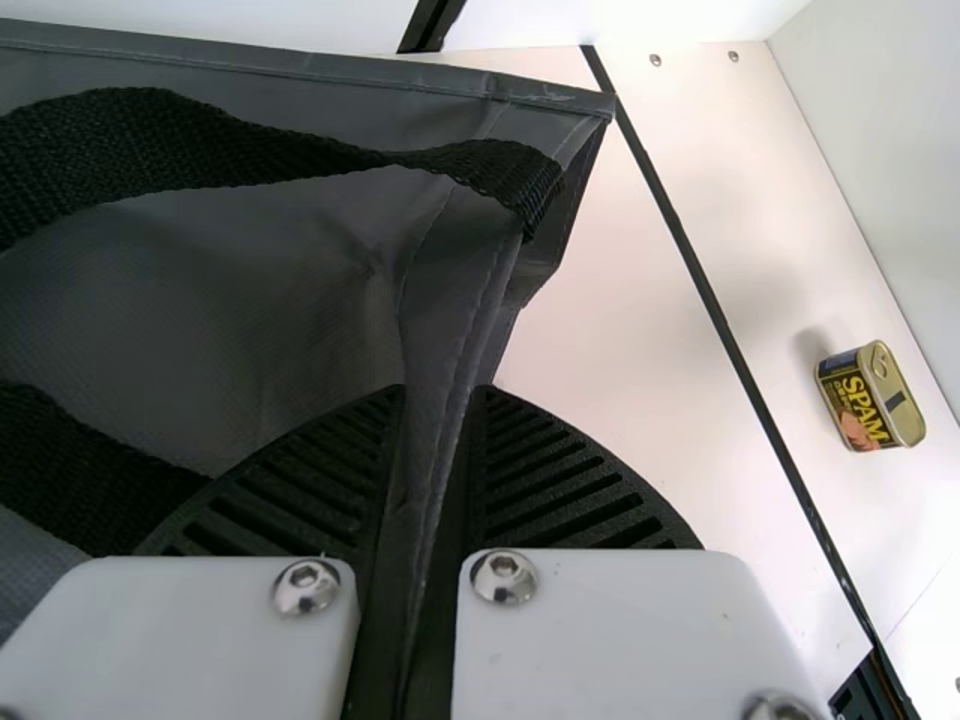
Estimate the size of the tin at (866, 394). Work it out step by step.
Actual span ≈ 9.5 cm
Edges: (846, 352), (892, 448)
Span in the image = √((892 - 846)² + (448 - 352)²) = 106 px
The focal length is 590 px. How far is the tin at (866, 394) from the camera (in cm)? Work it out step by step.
Distance = focal length · actual span / span in the image = 590 · 9.5 / 106 = 52.9 cm
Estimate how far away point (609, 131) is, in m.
0.541
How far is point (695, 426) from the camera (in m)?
0.484
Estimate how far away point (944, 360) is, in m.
0.659
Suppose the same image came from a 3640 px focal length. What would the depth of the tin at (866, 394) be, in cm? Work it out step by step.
Distance = focal length · actual span / span in the image = 3640 · 9.5 / 106 = 326.2 cm
